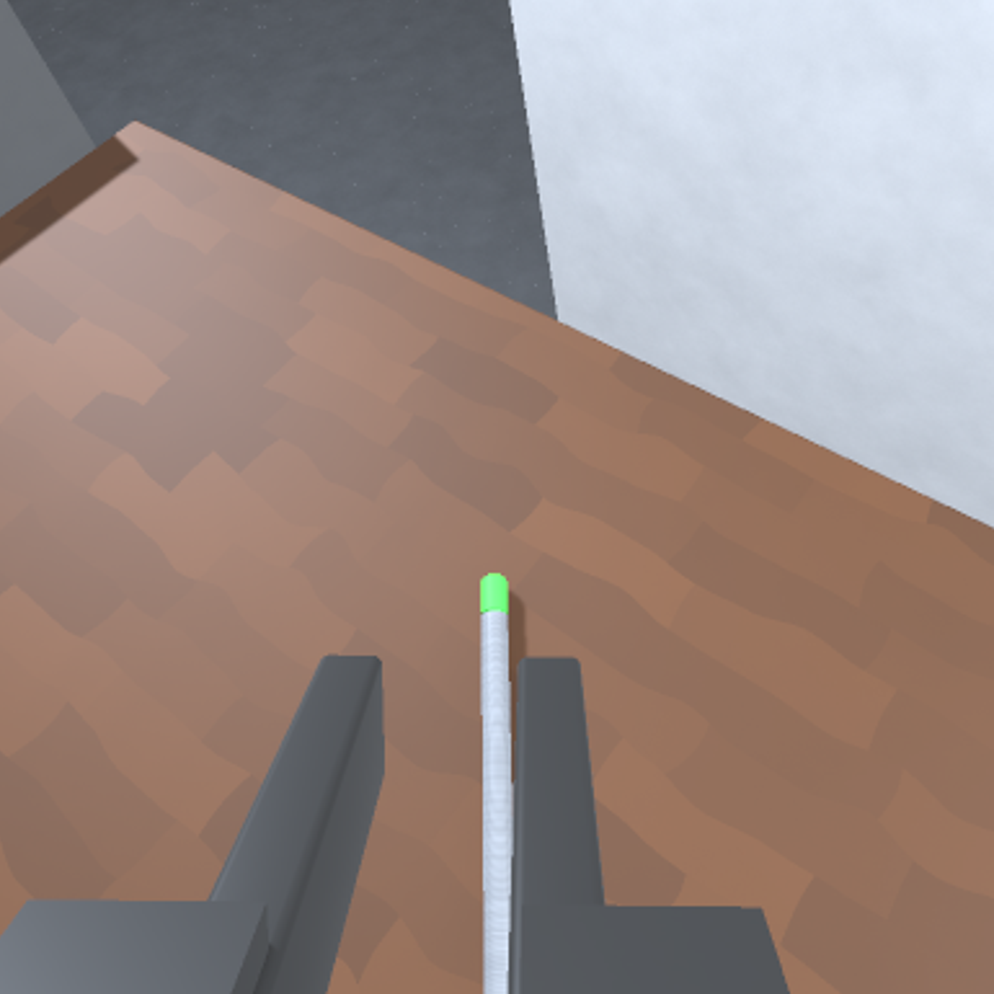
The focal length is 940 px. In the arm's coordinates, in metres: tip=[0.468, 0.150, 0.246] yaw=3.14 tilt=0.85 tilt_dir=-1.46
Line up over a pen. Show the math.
Pen: at (497, 796)
Spot straight below the gripper: (575, 931)
Gap right in the picture ≈ -0.022 m
Gap up in the picture ≈ 0.034 m
Picture right, in the arm's axes = (cos(yaw), sin(yaw)) = (cos(3.14), sin(3.14)) = (-1.000, 0.002)
Picture up, in the arm's axes = (-sin(yaw), cos(yaw)) = (-0.002, -1.000)
Move = gap right × picture right + gap up × picture up = -0.022 × (-1.000, 0.002) + 0.034 × (-0.002, -1.000) = (0.022, -0.034) m
Target = tip + move = (0.468, 0.150) + (0.022, -0.034) = (0.490, 0.116) m
Distance to move = √(0.022² + (-0.034)²) = 0.040 m
Lined up to begin with (within 0.02 m)? 0.040 ≥ 0.02, so no
